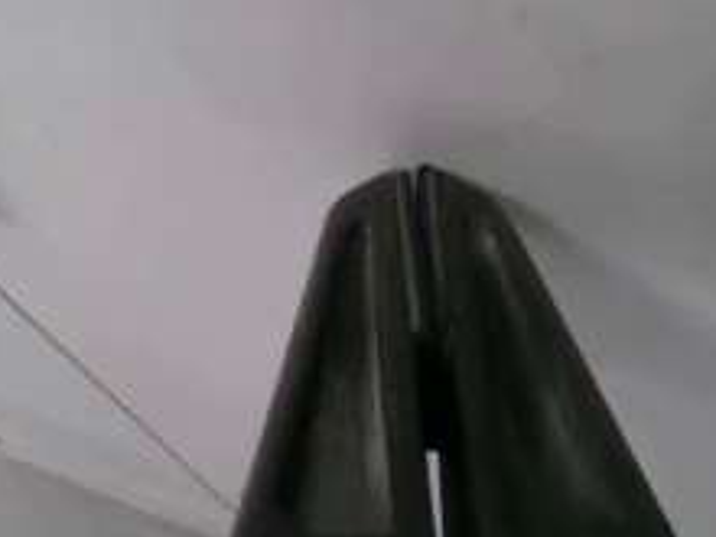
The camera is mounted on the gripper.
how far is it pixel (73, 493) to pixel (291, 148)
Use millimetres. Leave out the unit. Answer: 827
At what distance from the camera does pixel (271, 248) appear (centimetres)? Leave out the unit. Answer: 18.5
